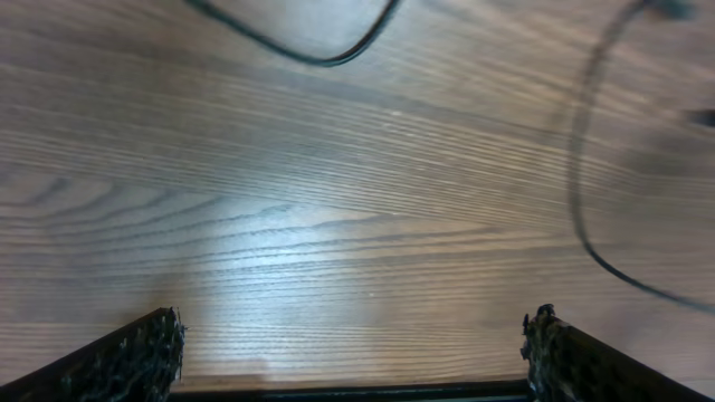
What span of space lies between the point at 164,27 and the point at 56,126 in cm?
8.8

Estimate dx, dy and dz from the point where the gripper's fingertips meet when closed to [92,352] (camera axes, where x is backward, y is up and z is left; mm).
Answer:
(26, 5, 50)

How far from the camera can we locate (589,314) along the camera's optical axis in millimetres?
409

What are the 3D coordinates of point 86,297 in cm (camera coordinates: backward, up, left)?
(-26.5, -7.1, 20.1)

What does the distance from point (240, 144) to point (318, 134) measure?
0.170 feet

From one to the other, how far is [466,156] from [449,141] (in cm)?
2.1

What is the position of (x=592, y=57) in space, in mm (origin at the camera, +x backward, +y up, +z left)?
(-263, 106, -172)

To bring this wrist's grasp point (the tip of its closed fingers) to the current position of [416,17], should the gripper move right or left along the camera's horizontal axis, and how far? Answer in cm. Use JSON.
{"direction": "right", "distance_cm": 3.7}

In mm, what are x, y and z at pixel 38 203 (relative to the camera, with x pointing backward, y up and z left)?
(-228, -1, 203)

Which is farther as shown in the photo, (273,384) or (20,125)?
(273,384)

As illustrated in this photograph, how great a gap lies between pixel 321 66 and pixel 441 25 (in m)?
0.082

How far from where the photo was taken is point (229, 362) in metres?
0.325

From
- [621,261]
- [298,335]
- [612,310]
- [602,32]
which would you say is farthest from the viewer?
[612,310]

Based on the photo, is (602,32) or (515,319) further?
(515,319)

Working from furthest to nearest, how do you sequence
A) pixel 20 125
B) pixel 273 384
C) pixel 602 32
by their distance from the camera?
1. pixel 273 384
2. pixel 602 32
3. pixel 20 125

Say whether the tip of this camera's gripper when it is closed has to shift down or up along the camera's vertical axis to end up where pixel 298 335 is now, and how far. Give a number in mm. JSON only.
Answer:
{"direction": "down", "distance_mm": 88}

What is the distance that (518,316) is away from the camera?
0.384 meters

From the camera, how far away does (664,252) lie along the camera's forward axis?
0.388 metres

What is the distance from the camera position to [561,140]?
0.291m

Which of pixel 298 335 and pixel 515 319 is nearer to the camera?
pixel 298 335

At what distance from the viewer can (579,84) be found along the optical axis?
27.1cm

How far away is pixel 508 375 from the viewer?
431 millimetres

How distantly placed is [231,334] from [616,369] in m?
0.303

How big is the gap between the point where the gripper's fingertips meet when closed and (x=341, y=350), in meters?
0.277

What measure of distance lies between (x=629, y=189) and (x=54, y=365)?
1.342 feet

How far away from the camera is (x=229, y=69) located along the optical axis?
0.709 ft

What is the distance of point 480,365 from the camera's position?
0.409 m
